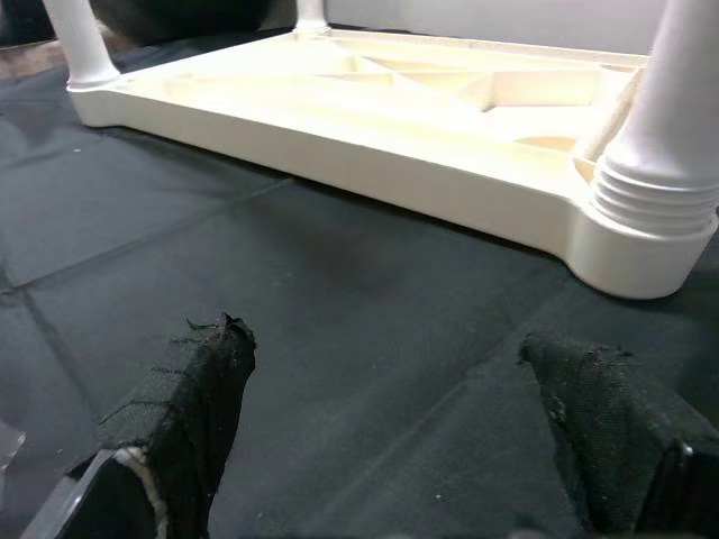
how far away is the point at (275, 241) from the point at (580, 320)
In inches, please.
~6.3 in

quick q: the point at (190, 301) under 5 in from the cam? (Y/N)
N

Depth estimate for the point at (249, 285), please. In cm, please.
~22.7 cm

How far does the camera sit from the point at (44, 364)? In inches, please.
~7.5 in

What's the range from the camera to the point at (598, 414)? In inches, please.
~3.2 in

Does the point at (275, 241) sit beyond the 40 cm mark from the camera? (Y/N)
N

